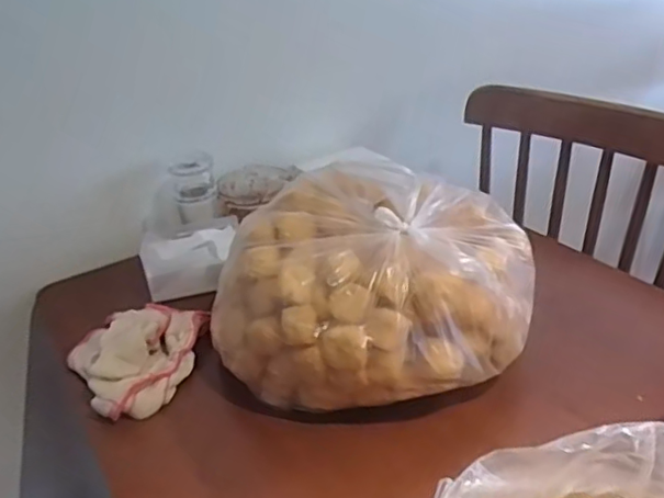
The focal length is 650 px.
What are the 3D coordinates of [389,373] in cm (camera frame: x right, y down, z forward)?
(4.8, 10.5, 54.6)

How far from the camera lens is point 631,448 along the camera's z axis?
1.154 feet

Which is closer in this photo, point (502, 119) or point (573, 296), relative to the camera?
point (573, 296)

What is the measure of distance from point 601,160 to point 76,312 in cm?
76.2

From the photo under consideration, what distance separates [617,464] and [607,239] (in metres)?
0.650

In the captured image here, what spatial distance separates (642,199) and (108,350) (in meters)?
0.713

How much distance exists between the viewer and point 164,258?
0.756m

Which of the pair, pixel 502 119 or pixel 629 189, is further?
pixel 502 119

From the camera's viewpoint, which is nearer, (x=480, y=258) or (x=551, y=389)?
(x=480, y=258)

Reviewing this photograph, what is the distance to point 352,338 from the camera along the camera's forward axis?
525mm

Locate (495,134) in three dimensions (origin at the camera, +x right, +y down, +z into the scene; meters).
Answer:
(0.254, -0.178, 1.016)

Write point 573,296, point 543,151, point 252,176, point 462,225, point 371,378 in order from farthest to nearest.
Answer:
point 543,151 > point 252,176 > point 573,296 > point 462,225 > point 371,378

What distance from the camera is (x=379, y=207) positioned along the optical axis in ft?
1.899

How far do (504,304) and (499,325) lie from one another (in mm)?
19

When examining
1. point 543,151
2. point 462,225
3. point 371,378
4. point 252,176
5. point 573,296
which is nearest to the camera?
point 371,378

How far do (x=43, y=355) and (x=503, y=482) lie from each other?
2.391 ft

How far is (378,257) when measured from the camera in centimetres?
54.8

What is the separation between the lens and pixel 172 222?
0.866 meters

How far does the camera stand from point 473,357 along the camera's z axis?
55.5 cm

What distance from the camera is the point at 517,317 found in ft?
1.838

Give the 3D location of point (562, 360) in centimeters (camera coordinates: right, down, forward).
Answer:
(22.5, 10.9, 64.2)

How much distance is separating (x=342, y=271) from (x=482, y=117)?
568 mm

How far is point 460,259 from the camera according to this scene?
1.770 ft
